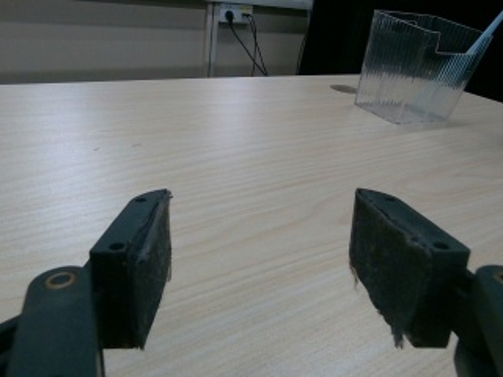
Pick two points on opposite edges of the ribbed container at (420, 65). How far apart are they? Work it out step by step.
Actual size ≈ 12.0 cm
Opposite edges: (365, 59), (467, 81)
Size in pixels = √((467 − 365)² + (81 − 59)²) = 104 px
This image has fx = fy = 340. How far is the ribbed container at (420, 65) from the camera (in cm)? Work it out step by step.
Distance from the camera = focal length × actual size ÷ size in pixels = 340 × 12.0 ÷ 104 = 39.2 cm
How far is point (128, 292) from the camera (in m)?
0.069
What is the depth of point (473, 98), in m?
0.588
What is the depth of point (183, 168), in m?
0.266
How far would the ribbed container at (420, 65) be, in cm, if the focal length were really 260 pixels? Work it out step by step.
Distance from the camera = focal length × actual size ÷ size in pixels = 260 × 12.0 ÷ 104 = 30.0 cm
